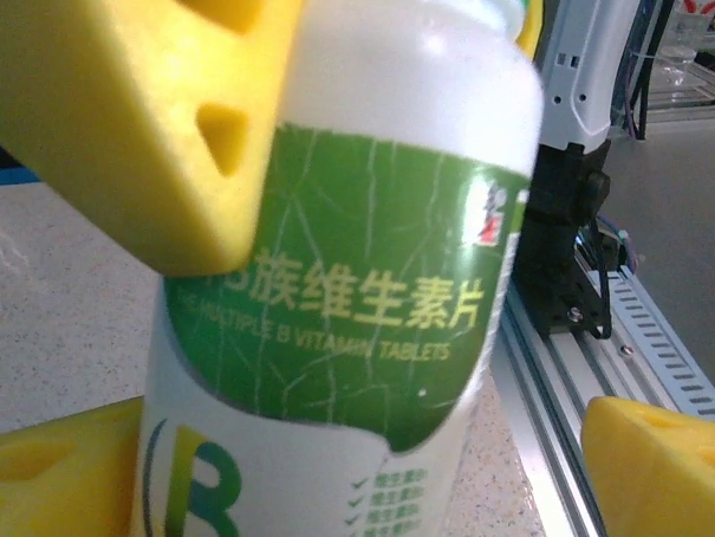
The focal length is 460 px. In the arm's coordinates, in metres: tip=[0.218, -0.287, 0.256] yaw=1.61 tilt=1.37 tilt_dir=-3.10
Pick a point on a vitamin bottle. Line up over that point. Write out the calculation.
Vitamin bottle: pixel (378, 265)
Going straight down, the gripper lands at: (384, 421)
Error right in the image: about 0.002 m
Error up in the image: about -0.011 m (measured parallel to the ground, though from here the point appears above the landing spot)
Image right, in the arm's axes = (cos(yaw), sin(yaw)) = (cos(1.61), sin(1.61)) = (-0.039, 0.999)
Image up, in the arm's axes = (-sin(yaw), cos(yaw)) = (-0.999, -0.039)
Move = error right * image right + error up * image up = 0.002 * (-0.039, 0.999) + (-0.011) * (-0.999, -0.039) = (0.011, 0.002) m
New position = tip + move = (0.218, -0.287) + (0.011, 0.002) = (0.229, -0.285) m
Distance to move = sqrt(0.011^2 + 0.002^2) = 0.011 m
Lined up already (within 0.02 m)? 0.011 < 0.02, so yes
